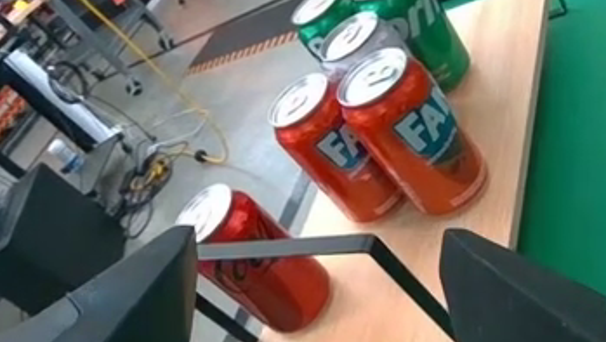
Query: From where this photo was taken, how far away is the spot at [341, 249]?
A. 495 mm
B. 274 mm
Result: B
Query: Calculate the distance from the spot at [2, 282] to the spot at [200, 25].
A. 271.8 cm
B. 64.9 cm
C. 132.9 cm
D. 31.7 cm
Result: A
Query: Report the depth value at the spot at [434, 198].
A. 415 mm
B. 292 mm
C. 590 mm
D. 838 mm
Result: A
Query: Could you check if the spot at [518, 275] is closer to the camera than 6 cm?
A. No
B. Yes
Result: A
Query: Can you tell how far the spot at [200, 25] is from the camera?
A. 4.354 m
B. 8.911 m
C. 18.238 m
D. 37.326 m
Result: A
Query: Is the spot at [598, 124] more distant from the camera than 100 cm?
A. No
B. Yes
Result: A
